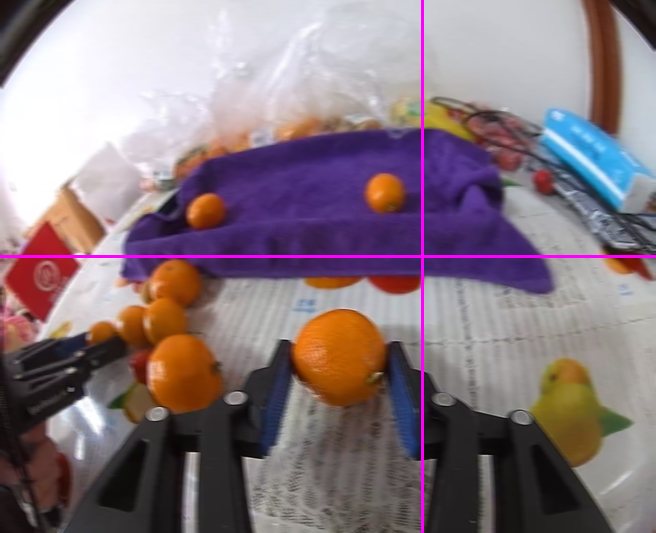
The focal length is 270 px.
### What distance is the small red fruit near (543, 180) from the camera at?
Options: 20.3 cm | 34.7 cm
20.3 cm

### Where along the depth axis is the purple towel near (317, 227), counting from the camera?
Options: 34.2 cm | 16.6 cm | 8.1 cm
16.6 cm

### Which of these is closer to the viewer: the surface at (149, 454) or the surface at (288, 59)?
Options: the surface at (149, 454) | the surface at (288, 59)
the surface at (149, 454)

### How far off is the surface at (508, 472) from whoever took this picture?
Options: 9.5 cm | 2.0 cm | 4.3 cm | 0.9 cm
4.3 cm

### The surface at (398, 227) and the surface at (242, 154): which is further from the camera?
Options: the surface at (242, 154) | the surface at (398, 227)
the surface at (242, 154)

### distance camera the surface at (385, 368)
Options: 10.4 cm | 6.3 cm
10.4 cm

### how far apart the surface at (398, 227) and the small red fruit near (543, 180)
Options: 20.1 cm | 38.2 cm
20.1 cm

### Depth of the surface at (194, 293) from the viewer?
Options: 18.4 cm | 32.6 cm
18.4 cm

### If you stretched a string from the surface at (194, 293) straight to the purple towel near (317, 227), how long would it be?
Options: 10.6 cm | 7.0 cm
10.6 cm

